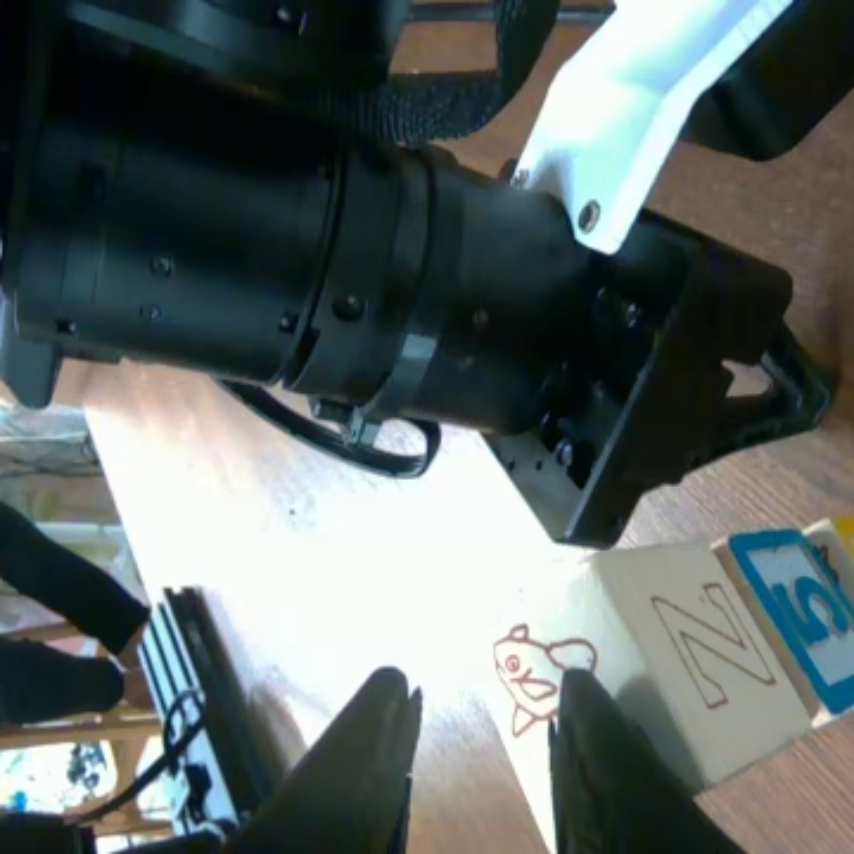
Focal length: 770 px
> Is the block at <817, 636> on the gripper's right or left side?
A. left
B. right
B.
> Say the depth of the block at <817, 636>.
A. 5 inches
B. 19 inches
C. 9 inches
D. 2 inches
A.
